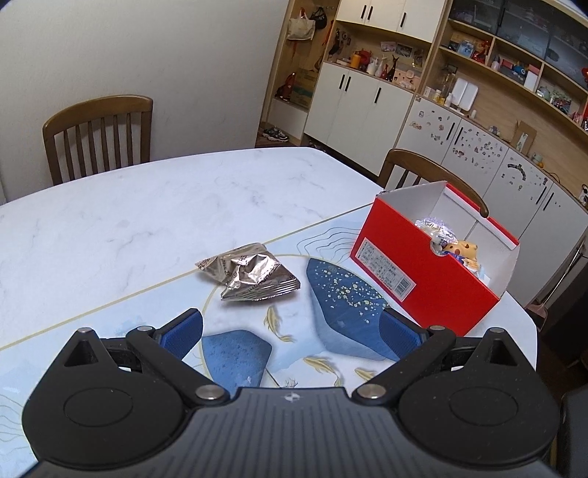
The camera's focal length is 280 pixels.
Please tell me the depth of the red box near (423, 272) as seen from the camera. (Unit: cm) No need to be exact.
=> That's 32 centimeters.
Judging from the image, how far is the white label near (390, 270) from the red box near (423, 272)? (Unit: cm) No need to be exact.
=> It's about 5 centimeters.
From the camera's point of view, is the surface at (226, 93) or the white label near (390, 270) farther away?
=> It's the surface at (226, 93).
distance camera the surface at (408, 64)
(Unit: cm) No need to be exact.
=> The surface at (408, 64) sits about 191 centimeters away.
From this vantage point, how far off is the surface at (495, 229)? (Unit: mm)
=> I'd estimate 437 millimeters.
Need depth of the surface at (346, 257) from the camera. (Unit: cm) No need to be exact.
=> I'd estimate 41 centimeters.
